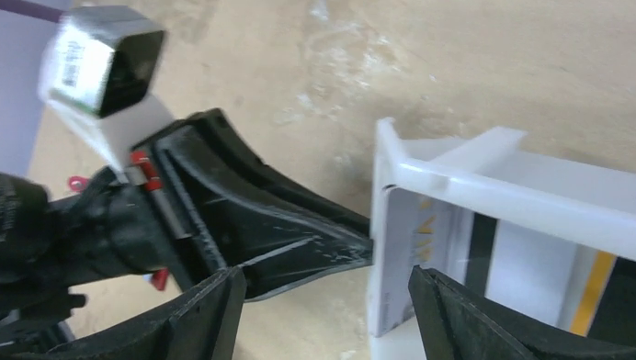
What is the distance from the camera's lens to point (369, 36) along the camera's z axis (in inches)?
11.35

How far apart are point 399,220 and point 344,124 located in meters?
0.124

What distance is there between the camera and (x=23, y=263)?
209mm

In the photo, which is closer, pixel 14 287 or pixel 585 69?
pixel 585 69

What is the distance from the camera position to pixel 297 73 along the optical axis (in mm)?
328

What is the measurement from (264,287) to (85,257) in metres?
0.102

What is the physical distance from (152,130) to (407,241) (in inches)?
5.57

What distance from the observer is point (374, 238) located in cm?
19.9

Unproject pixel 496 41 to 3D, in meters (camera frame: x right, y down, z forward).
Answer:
(0.105, -0.081, 0.232)

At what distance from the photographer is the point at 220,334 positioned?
0.121 metres

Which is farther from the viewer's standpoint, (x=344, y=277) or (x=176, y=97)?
(x=176, y=97)

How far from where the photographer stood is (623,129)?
189 millimetres

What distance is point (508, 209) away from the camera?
12.0 cm

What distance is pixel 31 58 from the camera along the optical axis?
659 millimetres

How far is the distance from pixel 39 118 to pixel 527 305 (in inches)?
30.86

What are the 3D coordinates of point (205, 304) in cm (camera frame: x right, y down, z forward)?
(-3.1, 3.4, 10.9)

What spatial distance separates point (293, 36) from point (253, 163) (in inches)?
6.18

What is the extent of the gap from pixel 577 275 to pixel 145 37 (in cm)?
22.3

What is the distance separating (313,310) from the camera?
292 millimetres

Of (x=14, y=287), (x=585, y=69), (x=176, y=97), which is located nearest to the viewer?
(x=585, y=69)

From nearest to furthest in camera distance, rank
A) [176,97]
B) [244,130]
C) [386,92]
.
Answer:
[386,92] < [244,130] < [176,97]

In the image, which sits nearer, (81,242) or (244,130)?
(81,242)

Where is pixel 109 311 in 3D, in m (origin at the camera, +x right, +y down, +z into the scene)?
(-0.247, 0.157, 0.477)
